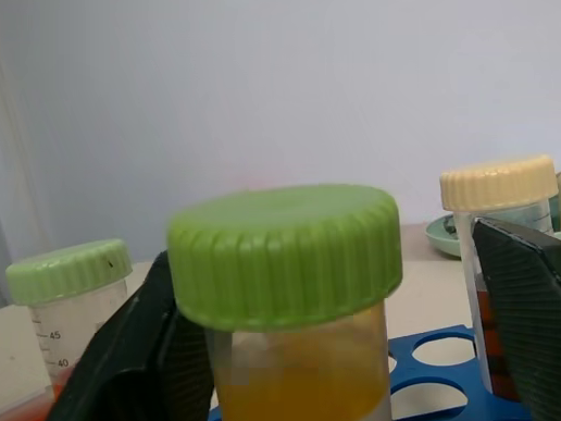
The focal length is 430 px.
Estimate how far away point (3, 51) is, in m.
1.01
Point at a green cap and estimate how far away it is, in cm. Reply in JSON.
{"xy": [304, 255], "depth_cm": 5.6}
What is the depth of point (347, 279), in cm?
6.0
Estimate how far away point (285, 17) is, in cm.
74.3
